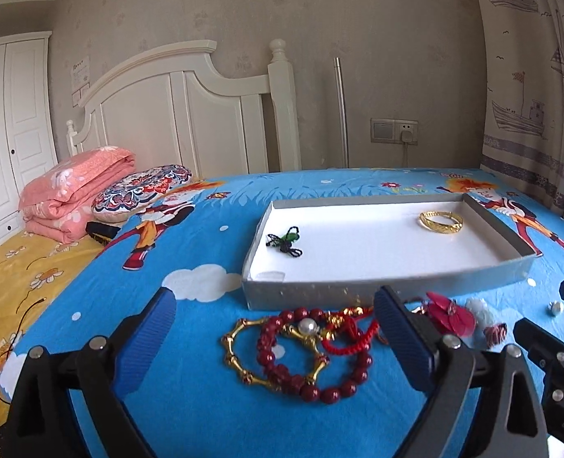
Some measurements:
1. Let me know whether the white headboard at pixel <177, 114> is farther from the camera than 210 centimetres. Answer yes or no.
no
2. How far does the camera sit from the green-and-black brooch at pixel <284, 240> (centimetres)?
Roughly 29 centimetres from the viewpoint.
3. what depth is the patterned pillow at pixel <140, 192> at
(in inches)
26 inches from the camera.
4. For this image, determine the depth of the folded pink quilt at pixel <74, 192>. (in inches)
Around 30 inches.
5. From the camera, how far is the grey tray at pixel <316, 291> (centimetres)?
Depth: 19 centimetres.
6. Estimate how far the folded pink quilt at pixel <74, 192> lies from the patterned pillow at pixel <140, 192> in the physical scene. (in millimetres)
Best guess: 434 millimetres.
